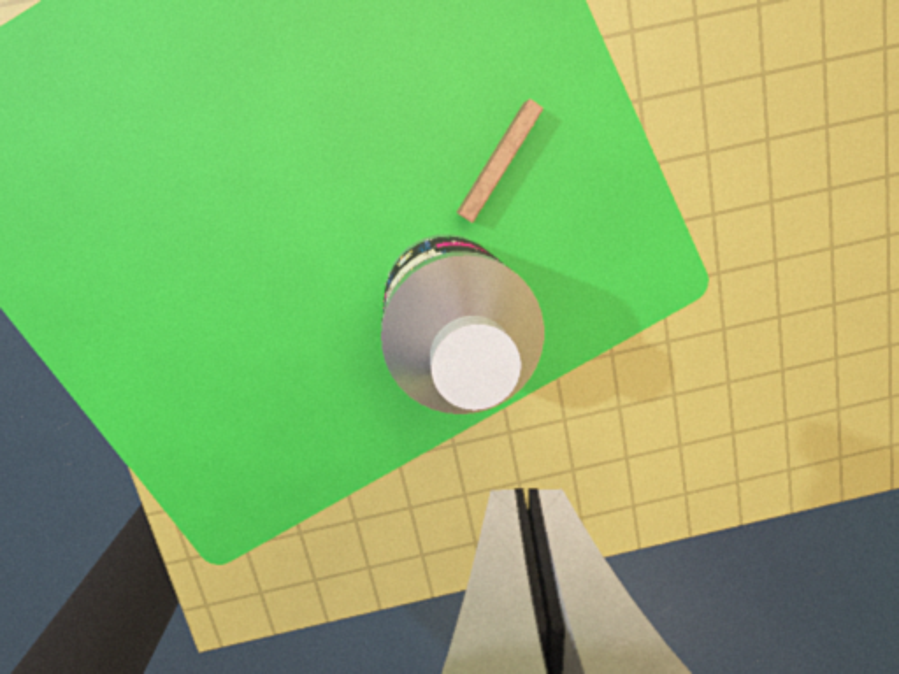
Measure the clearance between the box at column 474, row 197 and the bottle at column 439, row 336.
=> 0.9 cm
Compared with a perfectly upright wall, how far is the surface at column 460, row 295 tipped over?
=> 37 degrees
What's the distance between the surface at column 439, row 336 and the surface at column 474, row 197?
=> 11.7 cm
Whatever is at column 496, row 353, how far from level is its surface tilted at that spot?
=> 0 degrees
